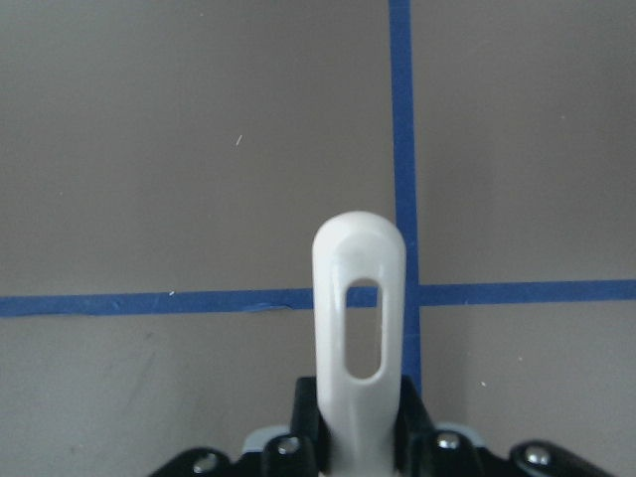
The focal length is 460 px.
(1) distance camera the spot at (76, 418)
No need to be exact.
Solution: 0.21 metres.
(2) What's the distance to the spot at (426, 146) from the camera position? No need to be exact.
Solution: 0.21 metres.
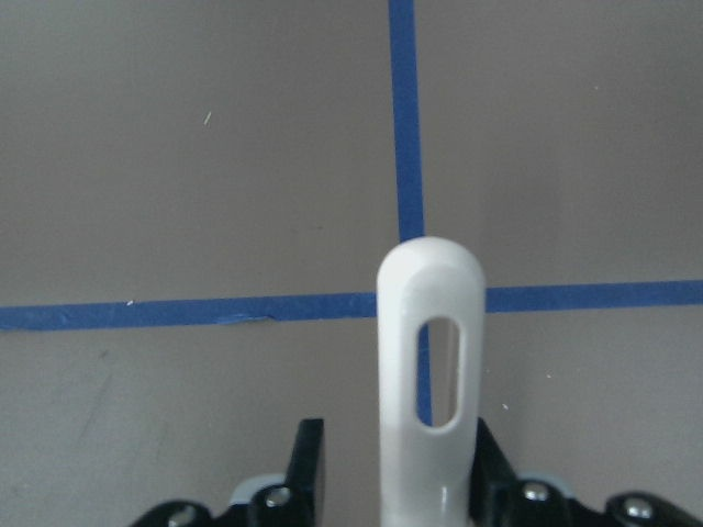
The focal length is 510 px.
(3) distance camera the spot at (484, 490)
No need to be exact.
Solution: 0.14 metres.
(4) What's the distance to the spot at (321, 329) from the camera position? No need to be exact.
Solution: 0.20 metres.
